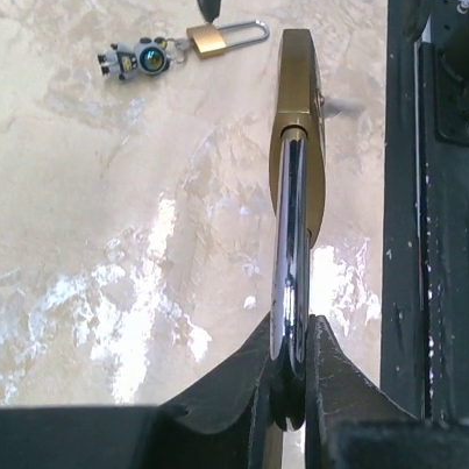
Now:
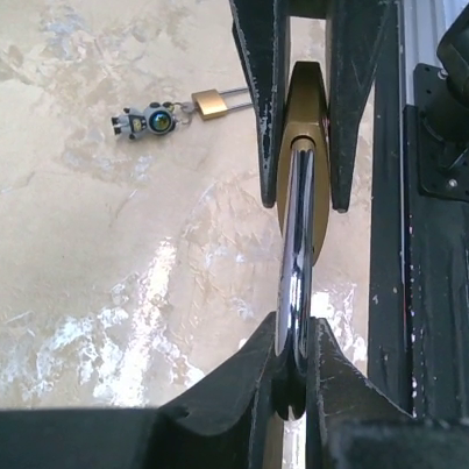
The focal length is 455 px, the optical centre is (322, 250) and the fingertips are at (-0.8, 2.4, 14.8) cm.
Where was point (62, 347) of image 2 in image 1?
[55, 307]
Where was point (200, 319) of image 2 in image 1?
[203, 276]
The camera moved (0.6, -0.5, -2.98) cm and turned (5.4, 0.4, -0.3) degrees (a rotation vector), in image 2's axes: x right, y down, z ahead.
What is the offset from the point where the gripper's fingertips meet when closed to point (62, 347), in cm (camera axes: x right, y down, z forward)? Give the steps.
In image 1: (55, 307)
Lens distortion: small
With the camera's turn undone = (55, 307) rotated by (-5.4, -0.4, 0.3) degrees = (46, 350)
Shift in x = 46 - 62 = -16 px
Pixels from centre = 46 - 322 = -276 px
Depth = (focal length * move right - pixels from centre * move ahead) / shift = (455 * 0.6 - (-276) * (-2.98)) / (-16) = (273 - 822.48) / (-16) = -549.48 / (-16) = 34.3 cm
Right of the camera ~ -19.9 cm
Down from the camera ~ 7.4 cm
From the fingertips = (right, down, depth) - fingertips = (-19.9, 7.4, 34.3) - (-0.8, 2.4, 14.8) = (-19.1, 5.0, 19.5) cm
Between the fingers? no
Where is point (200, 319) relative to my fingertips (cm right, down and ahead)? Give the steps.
In image 1: (203, 276)
Lens distortion: small
With the camera's turn undone = (203, 276) rotated by (-5.4, -0.4, 0.3) degrees = (198, 319)
Shift in x = 198 - 200 = -2 px, too small to triangulate
Depth ~ 37.1 cm
Right of the camera = (x - centre x) * depth / focal length = (200 - 322) * 37.1 / 455 = -9.9 cm
Down from the camera = (y - centre y) * depth / focal length = (319 - 250) * 37.1 / 455 = 5.6 cm
From the fingertips = (right, down, depth) - fingertips = (-9.9, 5.6, 37.1) - (-0.8, 2.4, 14.8) = (-9.1, 3.2, 22.3) cm
Between the fingers? no
